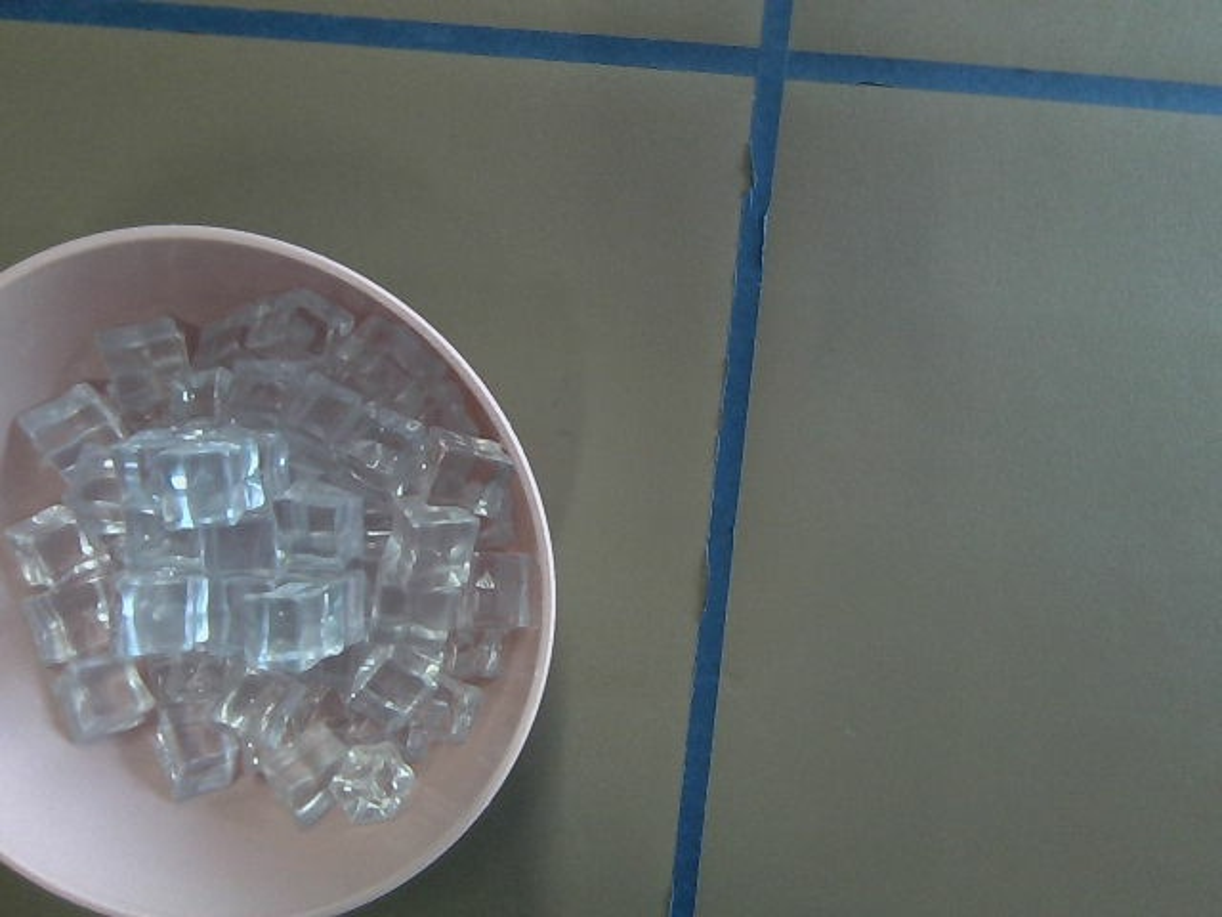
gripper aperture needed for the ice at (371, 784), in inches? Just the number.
0.9
